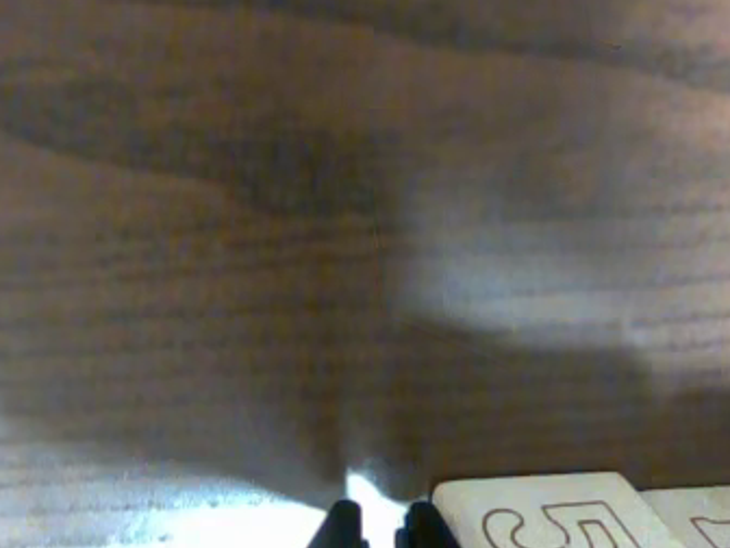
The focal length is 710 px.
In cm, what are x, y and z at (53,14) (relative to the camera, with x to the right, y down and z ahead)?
(-3.4, -2.8, 7.7)

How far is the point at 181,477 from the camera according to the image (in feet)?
0.316

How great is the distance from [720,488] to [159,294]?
90 mm

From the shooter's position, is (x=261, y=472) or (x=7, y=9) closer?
(x=7, y=9)

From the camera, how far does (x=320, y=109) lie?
0.084 meters

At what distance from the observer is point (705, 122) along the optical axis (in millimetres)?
91

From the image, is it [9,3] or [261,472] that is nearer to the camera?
[9,3]

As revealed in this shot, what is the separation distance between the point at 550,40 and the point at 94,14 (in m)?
0.052

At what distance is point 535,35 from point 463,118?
13 millimetres

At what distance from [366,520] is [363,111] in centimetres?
5.8

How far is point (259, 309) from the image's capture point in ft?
0.297

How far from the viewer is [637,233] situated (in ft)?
0.310

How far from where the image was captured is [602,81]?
0.088 metres

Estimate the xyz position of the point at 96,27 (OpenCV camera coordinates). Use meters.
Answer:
(-0.029, -0.027, 0.078)

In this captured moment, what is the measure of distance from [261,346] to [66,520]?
0.121 ft

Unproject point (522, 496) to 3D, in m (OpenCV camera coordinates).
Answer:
(0.023, 0.032, 0.099)

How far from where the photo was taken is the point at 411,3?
0.082 metres

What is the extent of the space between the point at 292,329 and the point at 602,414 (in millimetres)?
48

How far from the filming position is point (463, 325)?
95mm

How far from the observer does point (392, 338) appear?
9.4 centimetres
